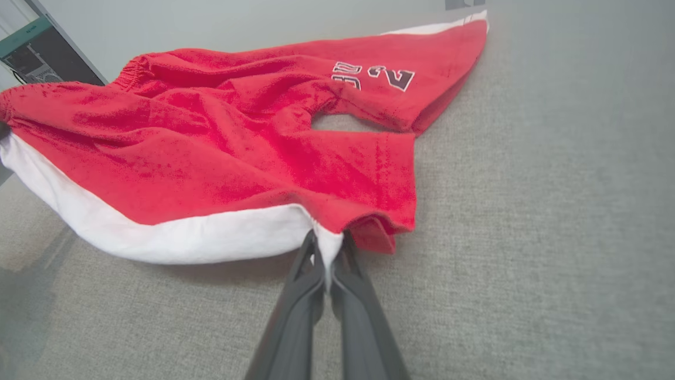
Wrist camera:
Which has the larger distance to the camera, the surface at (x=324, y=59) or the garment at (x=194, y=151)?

surface at (x=324, y=59)

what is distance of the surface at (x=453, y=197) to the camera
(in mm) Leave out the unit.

145

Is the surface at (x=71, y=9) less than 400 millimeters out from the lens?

nope

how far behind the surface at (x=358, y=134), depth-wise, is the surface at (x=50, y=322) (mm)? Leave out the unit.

24

